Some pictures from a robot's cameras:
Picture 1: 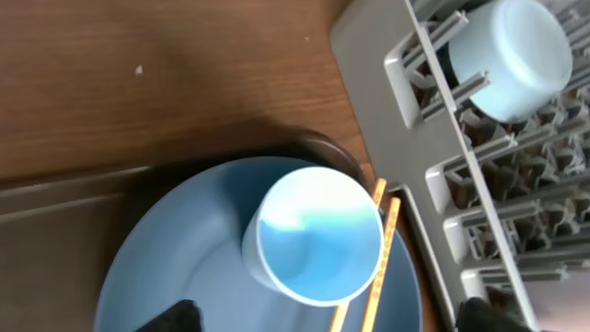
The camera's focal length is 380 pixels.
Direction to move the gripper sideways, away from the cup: left.
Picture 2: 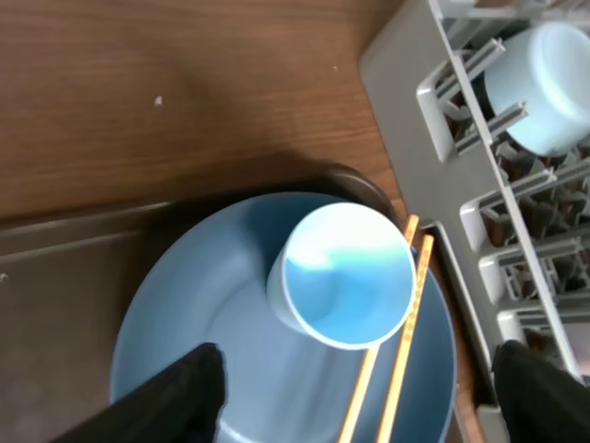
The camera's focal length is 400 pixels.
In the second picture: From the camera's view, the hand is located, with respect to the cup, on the left.
